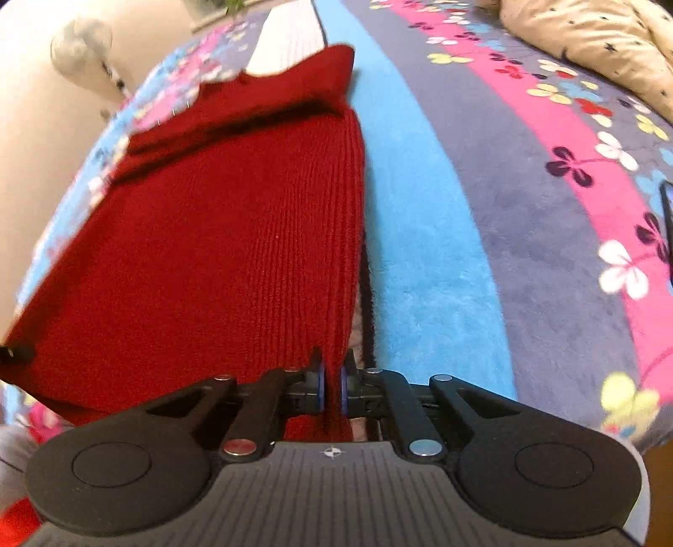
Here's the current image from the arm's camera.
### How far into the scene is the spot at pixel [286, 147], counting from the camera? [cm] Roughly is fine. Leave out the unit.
35

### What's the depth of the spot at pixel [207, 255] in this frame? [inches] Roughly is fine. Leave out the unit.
11

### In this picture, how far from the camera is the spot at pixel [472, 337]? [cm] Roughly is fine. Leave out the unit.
21

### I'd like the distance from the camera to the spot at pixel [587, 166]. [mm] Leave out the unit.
251

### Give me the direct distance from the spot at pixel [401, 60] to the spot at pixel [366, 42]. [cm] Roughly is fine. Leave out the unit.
15

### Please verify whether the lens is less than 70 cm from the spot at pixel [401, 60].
yes

